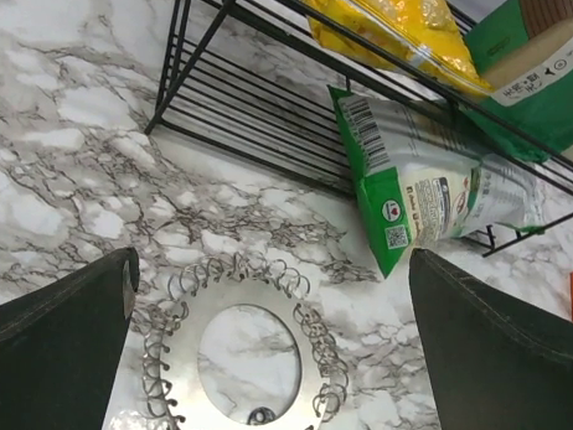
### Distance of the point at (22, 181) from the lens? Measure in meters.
0.322

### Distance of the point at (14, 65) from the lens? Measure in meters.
0.352

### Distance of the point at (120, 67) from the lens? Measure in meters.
0.405

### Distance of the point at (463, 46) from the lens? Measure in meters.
0.383

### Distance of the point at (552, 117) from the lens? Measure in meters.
0.379

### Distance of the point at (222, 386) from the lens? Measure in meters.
0.340

